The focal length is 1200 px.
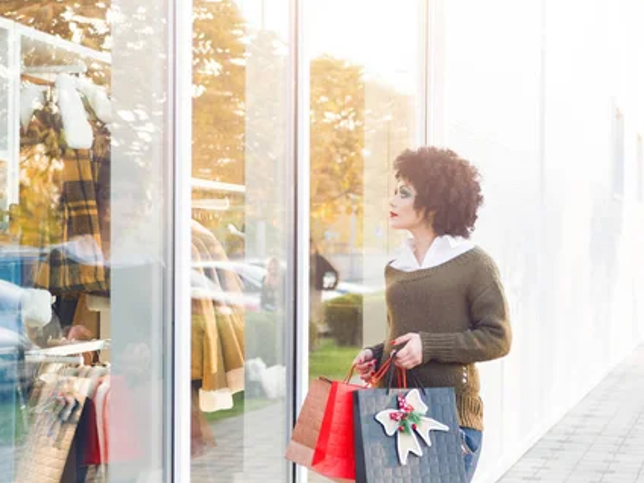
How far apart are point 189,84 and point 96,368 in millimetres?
883

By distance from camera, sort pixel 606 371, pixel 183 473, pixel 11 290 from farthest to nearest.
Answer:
pixel 606 371
pixel 183 473
pixel 11 290

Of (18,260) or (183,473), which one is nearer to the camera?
(18,260)

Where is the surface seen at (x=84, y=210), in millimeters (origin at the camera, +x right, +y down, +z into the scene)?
(-594, -78, 3041)

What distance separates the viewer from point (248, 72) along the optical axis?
3.95m

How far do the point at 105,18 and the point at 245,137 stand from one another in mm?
917

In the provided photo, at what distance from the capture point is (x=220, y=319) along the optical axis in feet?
12.3

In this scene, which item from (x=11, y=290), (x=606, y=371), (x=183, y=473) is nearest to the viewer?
(x=11, y=290)

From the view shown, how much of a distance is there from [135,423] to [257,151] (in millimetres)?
1153

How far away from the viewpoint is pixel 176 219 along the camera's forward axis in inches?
134

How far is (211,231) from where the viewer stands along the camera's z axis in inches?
145

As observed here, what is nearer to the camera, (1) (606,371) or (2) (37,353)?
(2) (37,353)

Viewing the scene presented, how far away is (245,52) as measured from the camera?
3934 millimetres

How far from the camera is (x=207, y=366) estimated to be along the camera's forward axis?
143 inches

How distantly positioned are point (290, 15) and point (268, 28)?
0.80ft

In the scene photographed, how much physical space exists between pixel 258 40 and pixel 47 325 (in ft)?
4.79

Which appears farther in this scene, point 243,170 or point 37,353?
point 243,170

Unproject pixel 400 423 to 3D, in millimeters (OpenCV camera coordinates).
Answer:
(212, 493, 3261)

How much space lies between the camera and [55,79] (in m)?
2.97

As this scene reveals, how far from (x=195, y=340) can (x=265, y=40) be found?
1.14 m

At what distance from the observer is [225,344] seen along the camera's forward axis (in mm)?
3793

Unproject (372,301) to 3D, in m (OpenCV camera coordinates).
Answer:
(0.23, 0.27, 5.37)

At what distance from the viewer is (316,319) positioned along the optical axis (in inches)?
182
